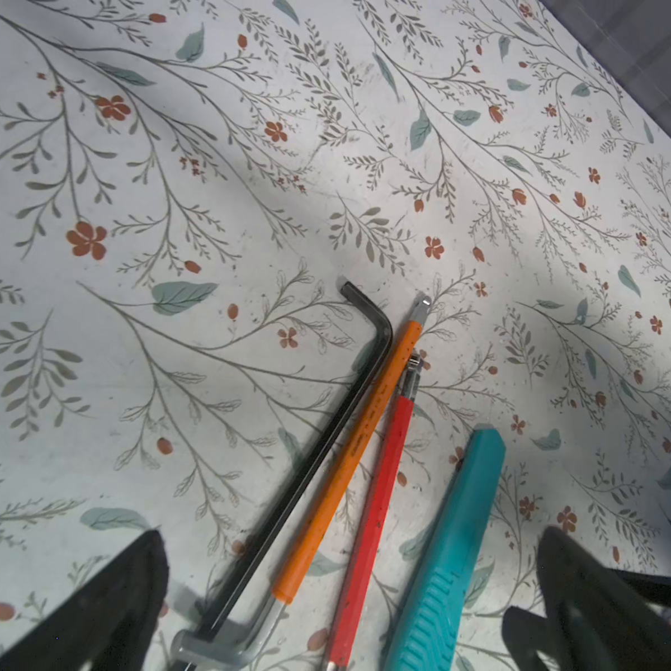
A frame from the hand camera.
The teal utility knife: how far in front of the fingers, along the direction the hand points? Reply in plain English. Along the tool axis, the teal utility knife sits beyond the tool tip by 47 millimetres.
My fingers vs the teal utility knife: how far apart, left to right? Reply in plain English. Relative to the jaws, the side-to-side position of the teal utility knife is 40 millimetres to the right.
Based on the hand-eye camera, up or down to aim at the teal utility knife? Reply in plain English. In the camera picture, the jaws need to travel toward the teal utility knife by going down.
